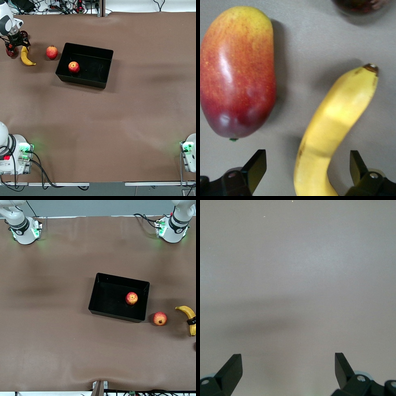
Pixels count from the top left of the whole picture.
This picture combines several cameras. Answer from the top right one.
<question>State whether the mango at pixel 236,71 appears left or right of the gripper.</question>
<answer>left</answer>
